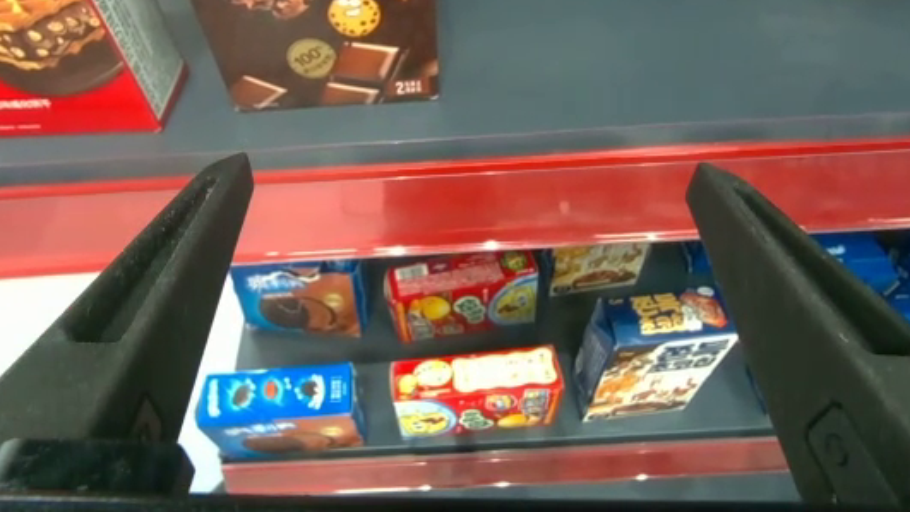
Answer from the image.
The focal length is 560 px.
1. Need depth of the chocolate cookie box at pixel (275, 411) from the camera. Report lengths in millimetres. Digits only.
448
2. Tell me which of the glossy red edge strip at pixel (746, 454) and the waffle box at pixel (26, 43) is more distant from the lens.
glossy red edge strip
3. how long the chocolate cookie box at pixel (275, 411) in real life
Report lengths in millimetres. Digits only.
131
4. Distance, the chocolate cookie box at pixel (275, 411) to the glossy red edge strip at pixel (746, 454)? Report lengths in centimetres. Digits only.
41.6
